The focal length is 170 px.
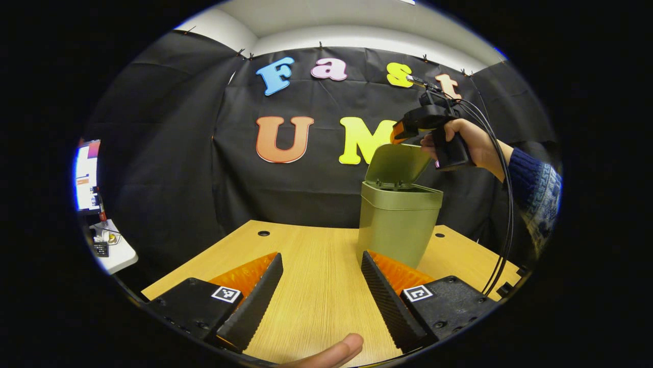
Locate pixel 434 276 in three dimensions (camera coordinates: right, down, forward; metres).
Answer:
(0.308, 0.279, 0.317)

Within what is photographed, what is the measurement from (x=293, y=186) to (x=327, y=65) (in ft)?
2.733

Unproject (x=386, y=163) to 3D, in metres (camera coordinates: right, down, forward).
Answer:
(0.171, -0.079, 0.424)

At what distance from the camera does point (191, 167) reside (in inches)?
22.06

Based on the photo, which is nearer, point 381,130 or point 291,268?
point 291,268

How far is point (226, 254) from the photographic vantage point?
0.401 m

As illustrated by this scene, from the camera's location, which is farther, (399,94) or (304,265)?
(399,94)

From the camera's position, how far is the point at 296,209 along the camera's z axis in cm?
76.0

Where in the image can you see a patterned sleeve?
(535, 189)

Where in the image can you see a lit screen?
(86,177)

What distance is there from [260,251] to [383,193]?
41.4 cm

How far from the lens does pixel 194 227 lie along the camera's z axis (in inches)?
22.88

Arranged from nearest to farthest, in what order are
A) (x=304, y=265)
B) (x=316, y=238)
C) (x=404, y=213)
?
(x=404, y=213)
(x=304, y=265)
(x=316, y=238)

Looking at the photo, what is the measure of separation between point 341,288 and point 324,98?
907 millimetres

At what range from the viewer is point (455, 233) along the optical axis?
59.0 centimetres

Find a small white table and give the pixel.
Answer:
[115,253]

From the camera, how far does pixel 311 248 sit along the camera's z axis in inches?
20.38

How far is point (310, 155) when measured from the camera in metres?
0.754

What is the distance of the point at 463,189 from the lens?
0.704 meters

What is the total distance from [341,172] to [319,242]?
1.260ft
